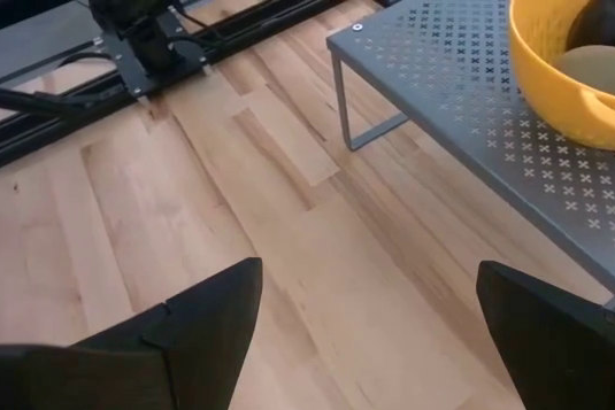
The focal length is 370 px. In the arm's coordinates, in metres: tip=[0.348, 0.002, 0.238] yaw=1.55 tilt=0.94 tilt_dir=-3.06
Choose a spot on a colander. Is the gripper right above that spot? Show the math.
Colander: pixel (609, 122)
Spot straight below the gripper: (394, 389)
Gap right in the image ~ 0.103 m
Gap up in the image ~ 0.075 m
Image right, in the arm's axes = (cos(yaw), sin(yaw)) = (cos(1.55), sin(1.55)) = (0.021, 1.000)
Image up, in the arm's axes = (-sin(yaw), cos(yaw)) = (-1.000, 0.021)
Move = gap right * image right + gap up * image up = 0.103 * (0.021, 1.000) + 0.075 * (-1.000, 0.021) = (-0.073, 0.105) m
Target = tip + move = (0.348, 0.002) + (-0.073, 0.105) = (0.275, 0.107) m
Distance to move = sqrt((-0.073)**2 + 0.105**2) = 0.128 m
Lined up (within 0.02 m)? 0.128 >= 0.02, so no
